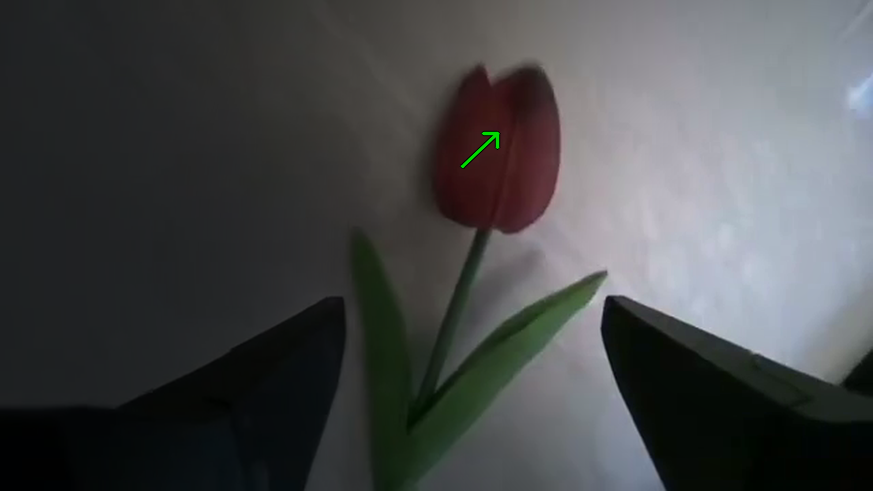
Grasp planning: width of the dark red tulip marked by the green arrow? 4.1 cm
